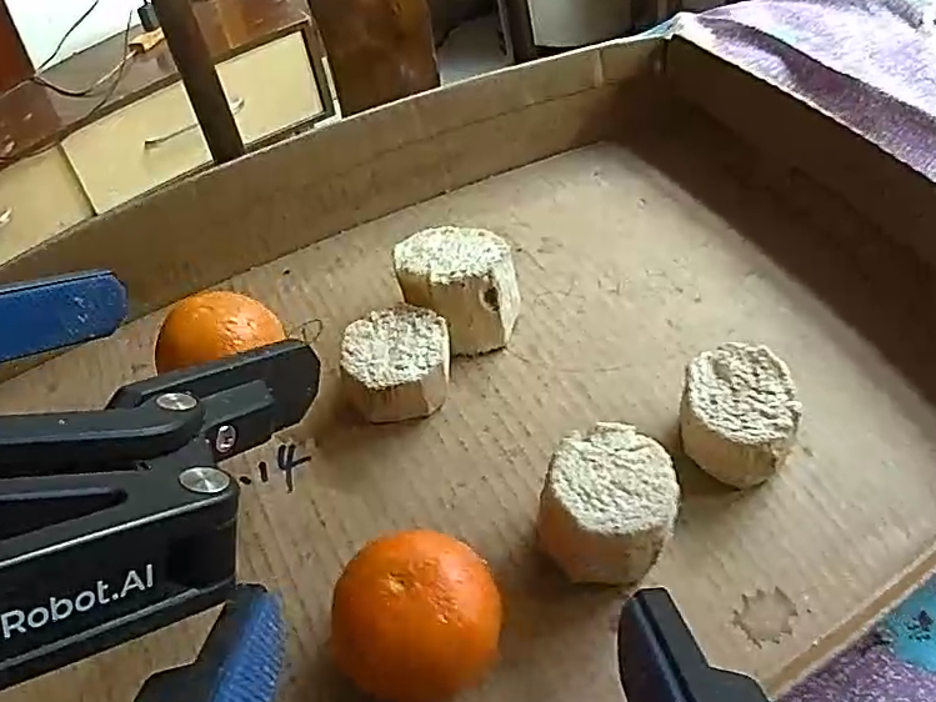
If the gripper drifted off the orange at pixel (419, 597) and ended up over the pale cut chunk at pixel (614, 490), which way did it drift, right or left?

right

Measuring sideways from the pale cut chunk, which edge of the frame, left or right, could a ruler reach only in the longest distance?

left

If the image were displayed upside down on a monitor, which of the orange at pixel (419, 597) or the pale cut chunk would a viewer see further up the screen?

the orange

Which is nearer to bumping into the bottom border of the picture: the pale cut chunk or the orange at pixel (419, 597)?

the orange

